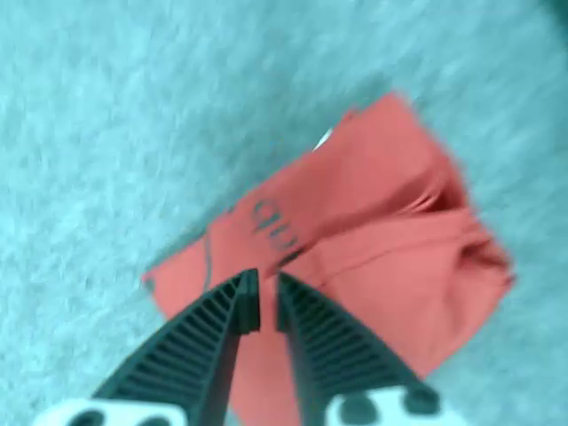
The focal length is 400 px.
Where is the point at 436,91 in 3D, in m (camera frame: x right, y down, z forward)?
(0.085, -0.068, 0.224)

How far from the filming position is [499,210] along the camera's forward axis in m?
0.217

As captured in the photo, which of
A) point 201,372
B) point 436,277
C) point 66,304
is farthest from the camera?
point 66,304

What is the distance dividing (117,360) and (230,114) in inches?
6.18

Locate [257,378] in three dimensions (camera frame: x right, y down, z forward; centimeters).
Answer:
(-1.4, 8.9, 21.9)

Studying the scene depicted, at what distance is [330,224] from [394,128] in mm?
58

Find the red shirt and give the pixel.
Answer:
[355, 232]

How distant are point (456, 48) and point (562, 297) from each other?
0.480 ft

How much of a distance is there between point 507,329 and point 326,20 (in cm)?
19.8

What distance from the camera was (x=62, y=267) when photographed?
239 millimetres

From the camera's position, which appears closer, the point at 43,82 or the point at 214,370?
the point at 214,370

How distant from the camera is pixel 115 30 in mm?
247

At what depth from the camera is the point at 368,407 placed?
74 mm

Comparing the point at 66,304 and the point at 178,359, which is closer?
the point at 178,359

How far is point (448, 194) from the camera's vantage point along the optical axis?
0.653ft

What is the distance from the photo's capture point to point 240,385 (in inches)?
8.68

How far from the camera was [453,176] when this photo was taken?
0.198 meters

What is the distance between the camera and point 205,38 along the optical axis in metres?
0.241
